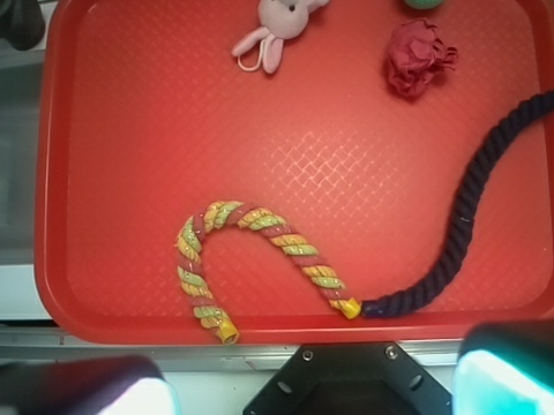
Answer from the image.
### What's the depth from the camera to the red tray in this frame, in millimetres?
about 279mm

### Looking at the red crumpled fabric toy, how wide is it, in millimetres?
about 44mm

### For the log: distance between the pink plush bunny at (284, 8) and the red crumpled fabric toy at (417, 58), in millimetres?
about 100mm

